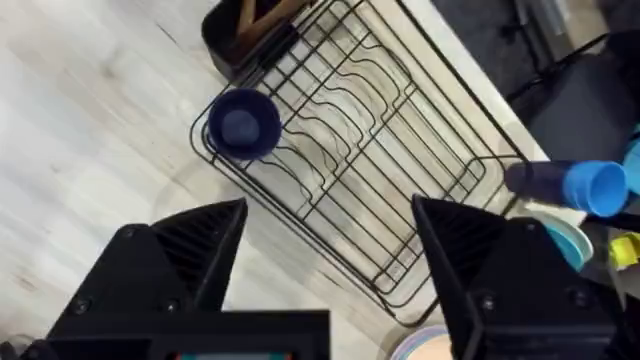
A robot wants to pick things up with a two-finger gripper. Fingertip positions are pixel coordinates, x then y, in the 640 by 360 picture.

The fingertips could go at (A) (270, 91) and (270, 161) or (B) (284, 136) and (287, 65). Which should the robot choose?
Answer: A

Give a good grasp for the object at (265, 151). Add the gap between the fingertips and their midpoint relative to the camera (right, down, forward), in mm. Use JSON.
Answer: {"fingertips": [[224, 85], [237, 166]], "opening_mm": 89, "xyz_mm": [-102, -53, 401]}

